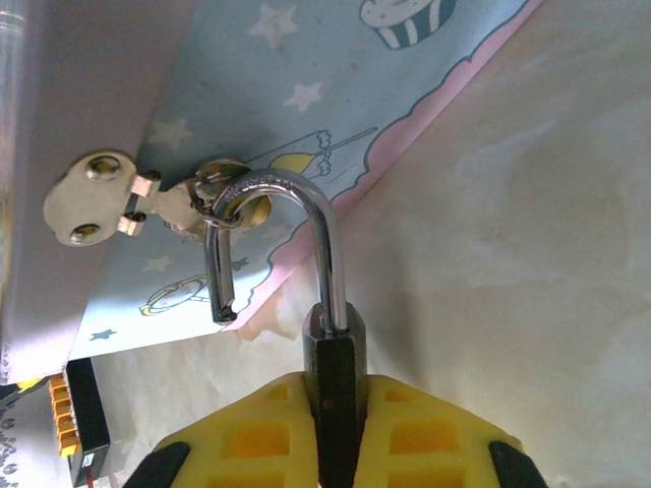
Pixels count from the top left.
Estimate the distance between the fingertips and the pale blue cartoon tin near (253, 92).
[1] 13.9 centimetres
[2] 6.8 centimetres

2

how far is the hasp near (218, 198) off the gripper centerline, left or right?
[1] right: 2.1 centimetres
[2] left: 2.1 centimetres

2

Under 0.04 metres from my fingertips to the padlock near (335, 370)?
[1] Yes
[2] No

1

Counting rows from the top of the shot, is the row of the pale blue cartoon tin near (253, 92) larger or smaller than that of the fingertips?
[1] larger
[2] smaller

2

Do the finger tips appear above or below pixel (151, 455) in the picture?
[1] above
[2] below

1

